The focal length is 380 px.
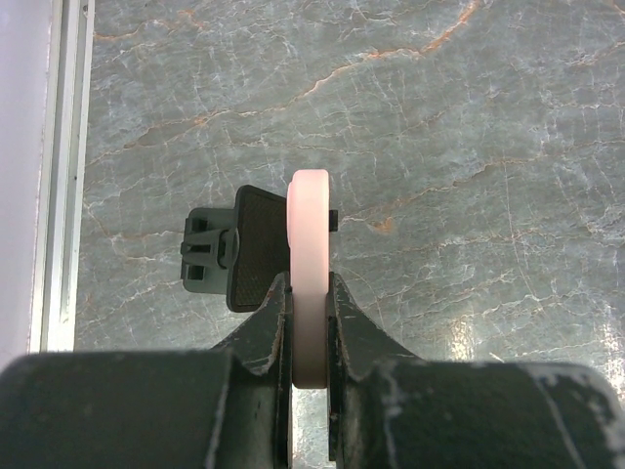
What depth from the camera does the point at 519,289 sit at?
1.019 ft

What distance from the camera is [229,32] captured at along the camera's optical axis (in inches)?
13.28

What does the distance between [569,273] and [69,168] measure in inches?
17.52

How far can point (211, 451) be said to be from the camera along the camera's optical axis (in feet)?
0.132

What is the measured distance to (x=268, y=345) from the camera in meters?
0.082

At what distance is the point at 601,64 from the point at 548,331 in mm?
231

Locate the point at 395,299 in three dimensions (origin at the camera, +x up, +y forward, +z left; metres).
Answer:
(-0.052, 0.313, -0.063)

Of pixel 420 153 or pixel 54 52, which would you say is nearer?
pixel 420 153

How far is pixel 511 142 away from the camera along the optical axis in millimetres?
321

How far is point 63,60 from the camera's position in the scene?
0.350m

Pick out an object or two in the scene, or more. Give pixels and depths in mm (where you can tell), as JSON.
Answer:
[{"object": "phone", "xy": [310, 216], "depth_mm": 120}, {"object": "grey clip", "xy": [245, 249]}]

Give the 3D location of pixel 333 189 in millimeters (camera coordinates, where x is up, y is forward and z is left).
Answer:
(39, 322, -13)

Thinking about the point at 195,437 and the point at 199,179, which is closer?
the point at 195,437

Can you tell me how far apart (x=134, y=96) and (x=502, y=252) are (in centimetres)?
34.4

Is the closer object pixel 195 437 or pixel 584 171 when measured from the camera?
pixel 195 437

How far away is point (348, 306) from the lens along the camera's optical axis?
0.356 feet

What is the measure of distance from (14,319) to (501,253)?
41.9cm

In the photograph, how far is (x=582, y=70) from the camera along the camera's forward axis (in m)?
0.324
